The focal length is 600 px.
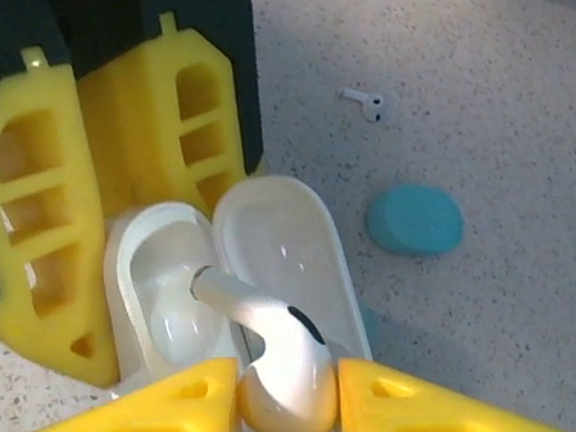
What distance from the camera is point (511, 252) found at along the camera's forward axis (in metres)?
0.419

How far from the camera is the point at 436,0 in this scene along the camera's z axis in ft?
1.481

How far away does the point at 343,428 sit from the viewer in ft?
0.262

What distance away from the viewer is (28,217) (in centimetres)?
9.6

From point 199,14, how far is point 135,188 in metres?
0.036

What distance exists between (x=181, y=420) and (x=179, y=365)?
3.3 cm

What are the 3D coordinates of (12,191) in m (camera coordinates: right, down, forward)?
(-0.041, -0.004, 0.088)

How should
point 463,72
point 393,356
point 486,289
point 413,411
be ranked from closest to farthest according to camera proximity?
point 413,411 < point 393,356 < point 486,289 < point 463,72

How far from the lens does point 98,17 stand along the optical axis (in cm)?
10.3

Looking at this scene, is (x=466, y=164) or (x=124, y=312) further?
(x=466, y=164)

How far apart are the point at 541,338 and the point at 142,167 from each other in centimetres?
37.1

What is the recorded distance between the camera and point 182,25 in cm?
10.2

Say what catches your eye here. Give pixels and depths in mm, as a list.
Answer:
- white earbud (286,368): 86 mm
- small loose bud (367,104): 384 mm

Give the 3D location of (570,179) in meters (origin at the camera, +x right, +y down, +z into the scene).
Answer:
(0.223, -0.029, 0.471)

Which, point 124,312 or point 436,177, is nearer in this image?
point 124,312

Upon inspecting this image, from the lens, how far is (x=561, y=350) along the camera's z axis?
1.372 feet

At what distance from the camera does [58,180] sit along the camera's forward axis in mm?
94

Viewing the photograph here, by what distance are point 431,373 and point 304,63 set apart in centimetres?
20.4
